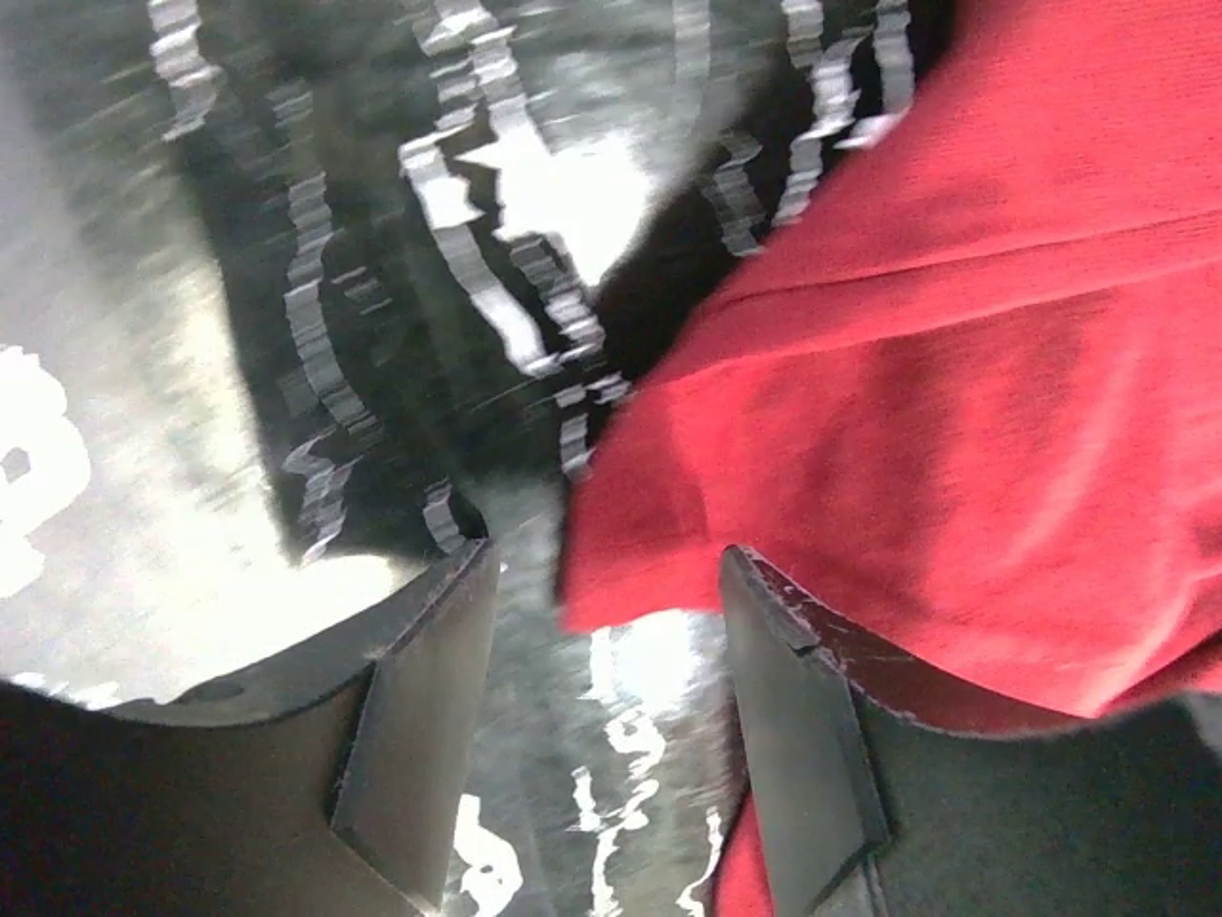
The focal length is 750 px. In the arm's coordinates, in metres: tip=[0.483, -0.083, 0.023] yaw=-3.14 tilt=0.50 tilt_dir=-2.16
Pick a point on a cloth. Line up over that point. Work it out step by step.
Cloth: pixel (944, 402)
Where the gripper would land: (596, 547)
Error right in the image ~ 0.055 m
Error up in the image ~ 0.037 m
Image right, in the arm's axes = (cos(yaw), sin(yaw)) = (cos(-3.14), sin(-3.14)) = (-1.000, -0.002)
Image up, in the arm's axes = (-sin(yaw), cos(yaw)) = (0.002, -1.000)
Move = error right * image right + error up * image up = 0.055 * (-1.000, -0.002) + 0.037 * (0.002, -1.000) = (-0.055, -0.037) m
New position = tip + move = (0.483, -0.083) + (-0.055, -0.037) = (0.428, -0.120) m
Distance to move = sqrt((-0.055)**2 + (-0.037)**2) = 0.066 m
Lined up before the move (within 0.02 m)? 0.066 >= 0.02, so no
